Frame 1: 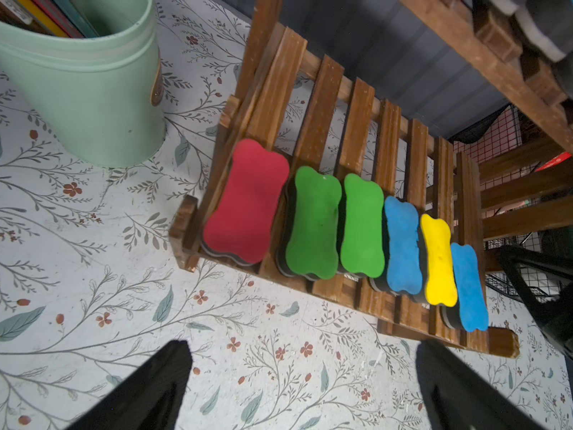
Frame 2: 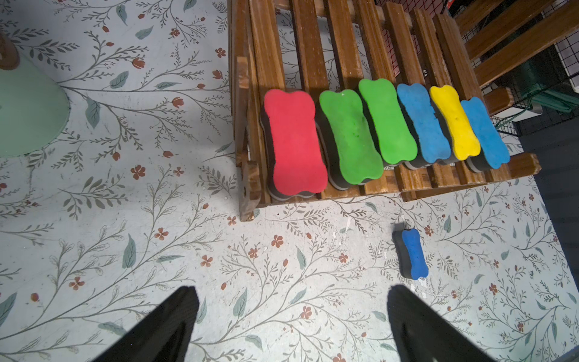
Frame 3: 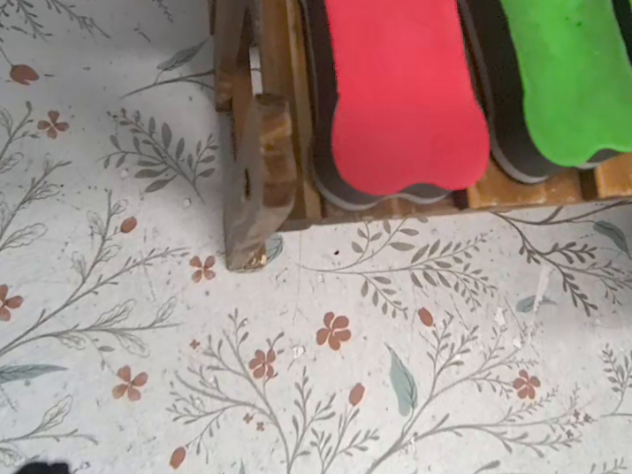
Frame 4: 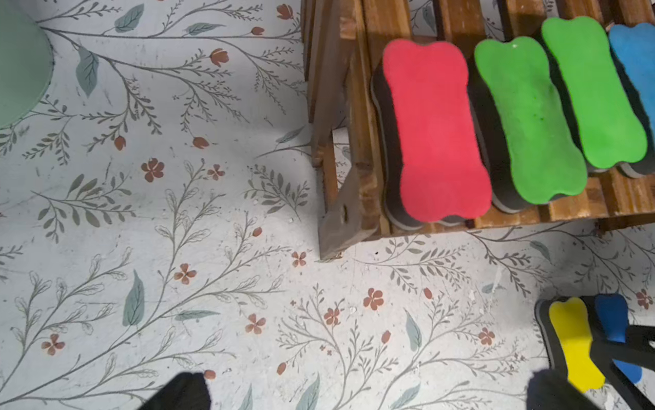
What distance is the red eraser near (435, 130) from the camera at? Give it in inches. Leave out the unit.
5.0
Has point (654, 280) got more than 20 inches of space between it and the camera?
nope
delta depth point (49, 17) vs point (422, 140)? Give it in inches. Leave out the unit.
6.6
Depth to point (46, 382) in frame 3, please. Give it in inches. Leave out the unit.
10.4
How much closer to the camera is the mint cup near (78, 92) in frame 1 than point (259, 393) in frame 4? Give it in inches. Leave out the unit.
3.1
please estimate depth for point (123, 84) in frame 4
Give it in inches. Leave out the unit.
11.4
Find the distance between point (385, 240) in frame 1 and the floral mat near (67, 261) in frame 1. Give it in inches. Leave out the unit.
11.6
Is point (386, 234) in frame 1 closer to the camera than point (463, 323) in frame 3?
yep
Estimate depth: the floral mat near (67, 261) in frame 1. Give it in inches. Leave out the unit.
9.6
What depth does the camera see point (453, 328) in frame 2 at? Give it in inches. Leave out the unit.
2.7
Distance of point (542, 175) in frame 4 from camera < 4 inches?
nope
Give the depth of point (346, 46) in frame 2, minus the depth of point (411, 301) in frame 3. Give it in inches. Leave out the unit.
-4.1
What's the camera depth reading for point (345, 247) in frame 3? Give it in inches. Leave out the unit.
11.7
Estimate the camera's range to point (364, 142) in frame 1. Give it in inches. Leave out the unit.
8.3
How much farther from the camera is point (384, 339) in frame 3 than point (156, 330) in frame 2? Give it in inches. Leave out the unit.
9.0
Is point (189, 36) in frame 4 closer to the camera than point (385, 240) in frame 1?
nope
